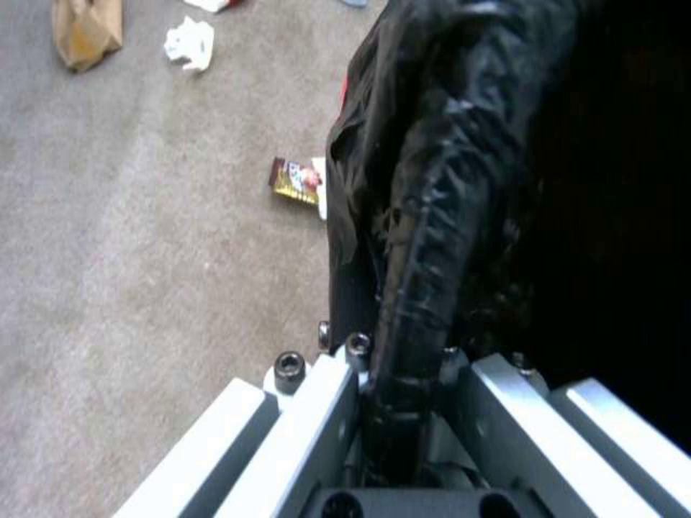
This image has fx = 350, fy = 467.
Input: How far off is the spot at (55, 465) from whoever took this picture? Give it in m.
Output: 0.370
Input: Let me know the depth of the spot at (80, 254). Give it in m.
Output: 0.465
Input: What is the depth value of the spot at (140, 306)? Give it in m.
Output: 0.454
